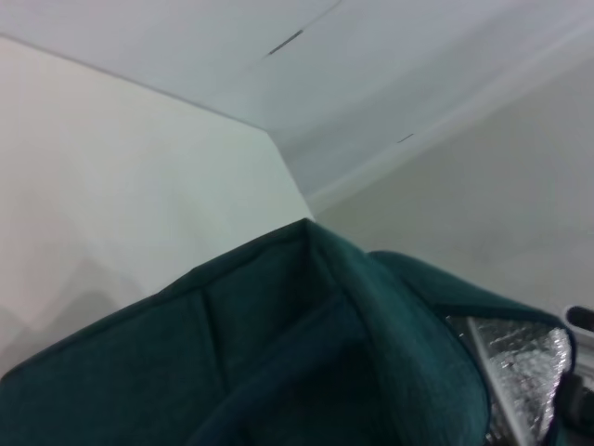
If I drew a straight line from the surface at 160,217 to the surface at 479,51, how long would it be in feet? Leave out the unit. -> 2.2
i need the depth for the surface at 160,217
Use feet. Leave out the unit. -> 1.5
Depth check: is the surface at 286,19 in front of the surface at 582,237 from the camera's point of view? Return a boolean. -> True
